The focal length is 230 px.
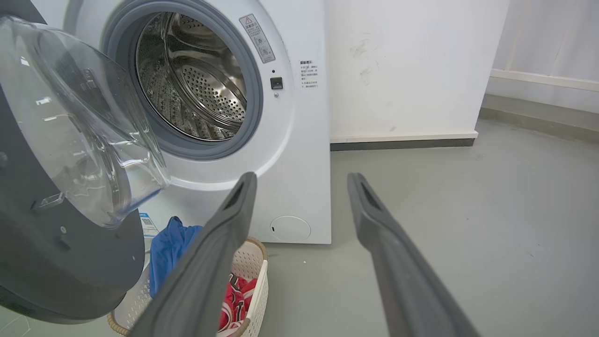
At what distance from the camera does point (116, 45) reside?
444mm

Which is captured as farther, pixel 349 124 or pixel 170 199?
pixel 349 124

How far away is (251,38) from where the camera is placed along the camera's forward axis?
0.407 m

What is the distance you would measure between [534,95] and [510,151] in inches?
26.49

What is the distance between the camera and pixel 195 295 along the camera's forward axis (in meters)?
0.062

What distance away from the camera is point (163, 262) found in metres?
0.534

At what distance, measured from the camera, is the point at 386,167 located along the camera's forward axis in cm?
100.2

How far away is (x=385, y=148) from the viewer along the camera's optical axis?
1.111 m

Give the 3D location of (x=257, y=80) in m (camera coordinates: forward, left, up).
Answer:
(0.446, 0.076, 0.166)

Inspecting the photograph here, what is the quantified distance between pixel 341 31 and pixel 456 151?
74.1cm

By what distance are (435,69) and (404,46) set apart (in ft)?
0.540

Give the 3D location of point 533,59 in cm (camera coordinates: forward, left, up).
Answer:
(122.4, -133.6, 60.4)

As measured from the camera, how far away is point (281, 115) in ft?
1.571

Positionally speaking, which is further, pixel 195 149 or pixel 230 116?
pixel 230 116

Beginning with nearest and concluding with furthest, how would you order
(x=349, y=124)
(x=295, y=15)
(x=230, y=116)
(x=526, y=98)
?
(x=295, y=15)
(x=230, y=116)
(x=349, y=124)
(x=526, y=98)

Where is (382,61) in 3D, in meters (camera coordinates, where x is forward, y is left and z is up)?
(0.918, -0.341, 0.424)

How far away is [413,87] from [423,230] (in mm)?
592

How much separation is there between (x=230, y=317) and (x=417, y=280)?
0.482m

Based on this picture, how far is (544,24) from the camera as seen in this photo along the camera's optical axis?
3.683 feet

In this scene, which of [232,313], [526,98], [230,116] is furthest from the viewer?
[526,98]

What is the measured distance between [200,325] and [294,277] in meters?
0.619

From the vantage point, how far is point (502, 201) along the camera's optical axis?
768 millimetres

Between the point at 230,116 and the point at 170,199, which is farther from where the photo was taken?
the point at 230,116
